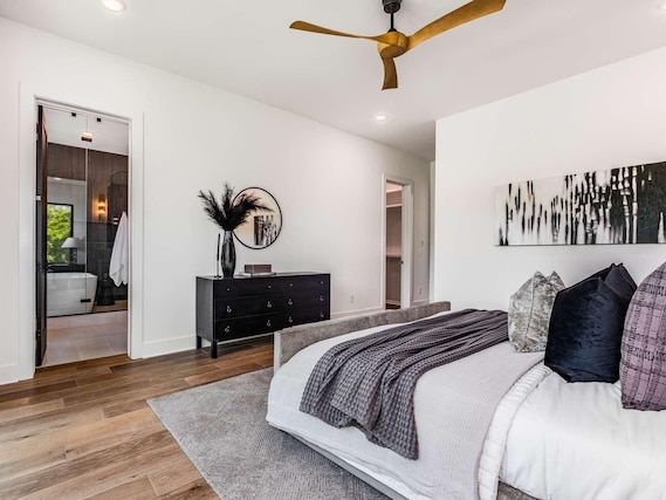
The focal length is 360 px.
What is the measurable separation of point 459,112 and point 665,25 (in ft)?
5.99

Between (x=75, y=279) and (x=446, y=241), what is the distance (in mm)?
5019

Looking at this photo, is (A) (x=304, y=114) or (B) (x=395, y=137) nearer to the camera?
(A) (x=304, y=114)

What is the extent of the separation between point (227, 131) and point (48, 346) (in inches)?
117

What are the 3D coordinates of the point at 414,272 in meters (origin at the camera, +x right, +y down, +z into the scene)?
(1.42, 0.39, 6.30)

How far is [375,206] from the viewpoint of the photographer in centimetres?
553

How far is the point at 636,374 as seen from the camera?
1.30 metres

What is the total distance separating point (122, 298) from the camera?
5.33 metres

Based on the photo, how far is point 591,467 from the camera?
1.09m

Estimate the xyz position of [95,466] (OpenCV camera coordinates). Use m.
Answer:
(-1.15, 1.04, 1.68)

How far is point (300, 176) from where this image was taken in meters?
4.56

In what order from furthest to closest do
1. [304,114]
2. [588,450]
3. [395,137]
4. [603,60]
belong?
[395,137]
[304,114]
[603,60]
[588,450]

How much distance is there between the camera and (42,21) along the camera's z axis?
2655 millimetres

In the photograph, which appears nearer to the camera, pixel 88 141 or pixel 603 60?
pixel 603 60

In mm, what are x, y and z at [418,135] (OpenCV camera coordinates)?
(1211, -1634, 5140)

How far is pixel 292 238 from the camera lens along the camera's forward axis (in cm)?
446

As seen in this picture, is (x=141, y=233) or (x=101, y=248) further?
(x=101, y=248)

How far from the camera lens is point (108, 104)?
122 inches

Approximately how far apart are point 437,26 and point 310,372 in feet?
6.88

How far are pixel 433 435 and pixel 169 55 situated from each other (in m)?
3.49

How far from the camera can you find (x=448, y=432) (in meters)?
1.33

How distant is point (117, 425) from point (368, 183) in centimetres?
434

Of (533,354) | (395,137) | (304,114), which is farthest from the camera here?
(395,137)
